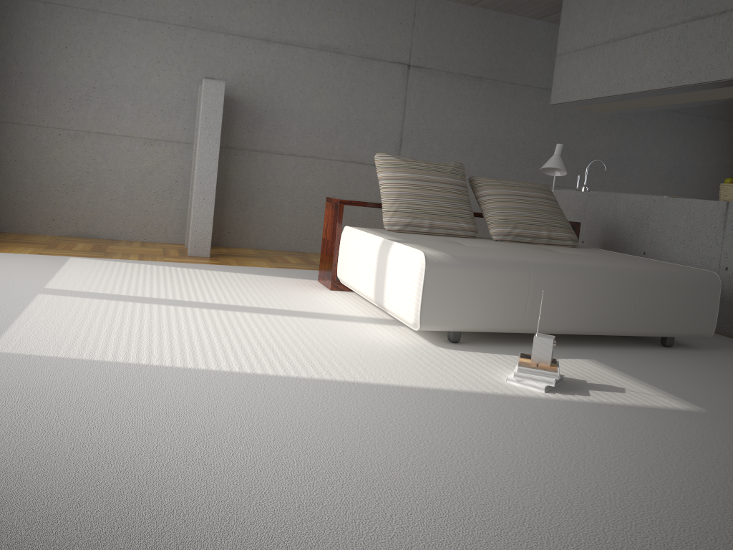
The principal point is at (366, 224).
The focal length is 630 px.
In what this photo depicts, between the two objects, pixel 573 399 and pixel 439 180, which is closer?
pixel 573 399

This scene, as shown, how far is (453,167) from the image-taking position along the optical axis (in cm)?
514

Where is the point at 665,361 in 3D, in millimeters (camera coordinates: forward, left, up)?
(3740, -1767, -809)

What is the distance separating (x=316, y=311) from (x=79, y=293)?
146cm

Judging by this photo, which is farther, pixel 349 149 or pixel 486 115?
pixel 486 115

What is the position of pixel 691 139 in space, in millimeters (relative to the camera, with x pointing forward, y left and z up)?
(8959, -4596, 1204)

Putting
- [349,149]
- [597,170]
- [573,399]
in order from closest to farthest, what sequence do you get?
[573,399]
[349,149]
[597,170]

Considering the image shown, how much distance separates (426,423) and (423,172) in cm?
288

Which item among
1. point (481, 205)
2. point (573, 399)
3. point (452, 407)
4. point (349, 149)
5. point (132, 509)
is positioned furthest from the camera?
point (349, 149)

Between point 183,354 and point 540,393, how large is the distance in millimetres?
1629

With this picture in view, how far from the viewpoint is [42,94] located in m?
6.32

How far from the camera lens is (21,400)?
2.16 meters

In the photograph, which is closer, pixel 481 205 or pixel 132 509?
pixel 132 509

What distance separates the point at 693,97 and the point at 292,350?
4.65 m

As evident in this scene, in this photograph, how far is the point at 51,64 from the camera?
20.7ft

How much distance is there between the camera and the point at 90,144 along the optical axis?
21.3 feet

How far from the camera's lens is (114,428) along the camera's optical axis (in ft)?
6.60

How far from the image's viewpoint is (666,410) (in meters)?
2.80

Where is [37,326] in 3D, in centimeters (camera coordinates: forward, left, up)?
(309, 161, -50)

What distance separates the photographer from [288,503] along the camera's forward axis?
1.67 m

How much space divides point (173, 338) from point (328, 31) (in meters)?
4.92

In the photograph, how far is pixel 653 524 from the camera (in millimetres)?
1759

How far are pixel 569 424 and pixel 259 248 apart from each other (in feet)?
16.7
